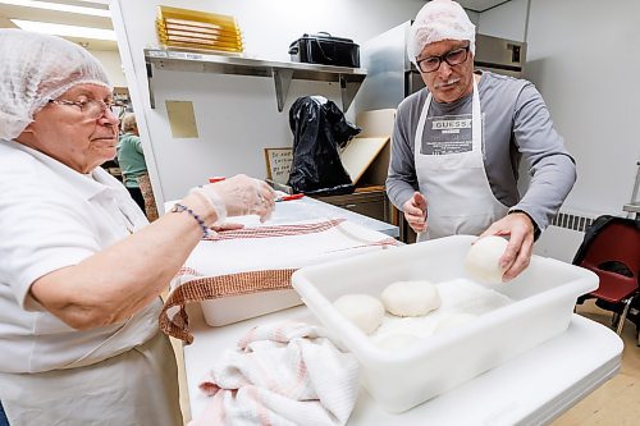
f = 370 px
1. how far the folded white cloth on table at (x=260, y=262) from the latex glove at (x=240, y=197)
0.172 metres
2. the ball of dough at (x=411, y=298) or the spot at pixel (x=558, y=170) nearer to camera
The ball of dough at (x=411, y=298)
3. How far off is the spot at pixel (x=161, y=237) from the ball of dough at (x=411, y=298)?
0.458 metres
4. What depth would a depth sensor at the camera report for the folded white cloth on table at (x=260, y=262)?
0.827 metres
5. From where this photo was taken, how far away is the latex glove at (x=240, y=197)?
0.732 metres
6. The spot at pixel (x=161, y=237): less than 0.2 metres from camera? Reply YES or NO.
NO
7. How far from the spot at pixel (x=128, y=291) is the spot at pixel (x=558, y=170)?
0.963 metres
